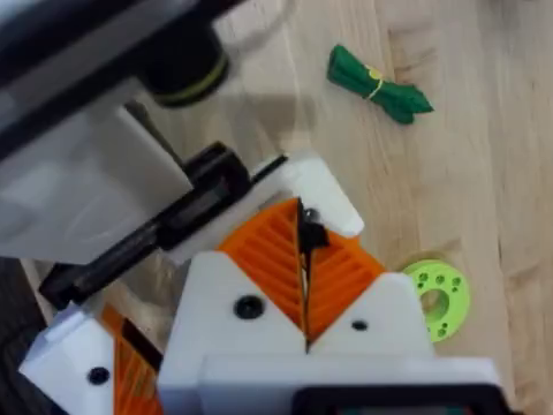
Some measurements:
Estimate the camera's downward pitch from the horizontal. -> 74°
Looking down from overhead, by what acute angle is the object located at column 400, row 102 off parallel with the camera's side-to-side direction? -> 28°
